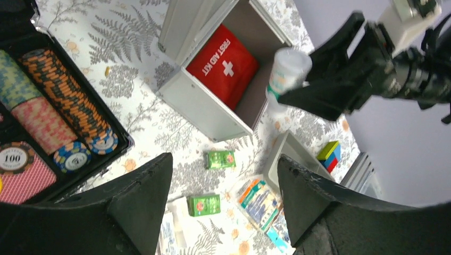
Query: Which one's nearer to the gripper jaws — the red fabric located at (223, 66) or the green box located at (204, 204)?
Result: green box
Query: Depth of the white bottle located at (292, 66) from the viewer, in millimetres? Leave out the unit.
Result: 269
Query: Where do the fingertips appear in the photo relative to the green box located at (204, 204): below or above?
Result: above
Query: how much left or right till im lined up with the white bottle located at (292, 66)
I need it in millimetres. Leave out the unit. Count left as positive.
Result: -79
